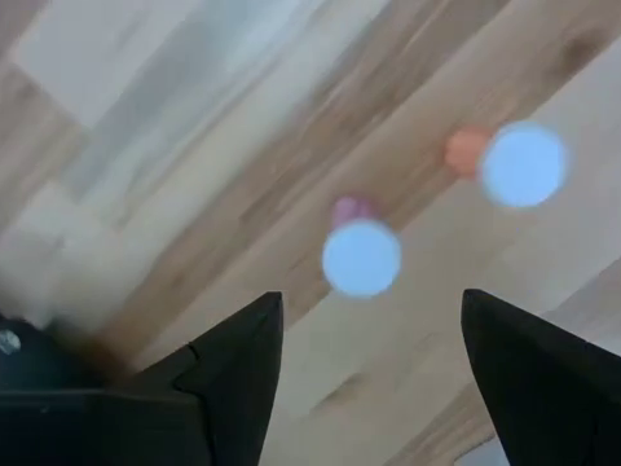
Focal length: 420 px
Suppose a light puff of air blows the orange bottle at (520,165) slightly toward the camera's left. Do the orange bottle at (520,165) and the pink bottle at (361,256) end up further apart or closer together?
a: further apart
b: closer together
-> b
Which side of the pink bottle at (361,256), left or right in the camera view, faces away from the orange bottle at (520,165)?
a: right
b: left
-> b
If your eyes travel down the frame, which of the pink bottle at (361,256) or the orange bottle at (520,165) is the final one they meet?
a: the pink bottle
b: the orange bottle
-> a
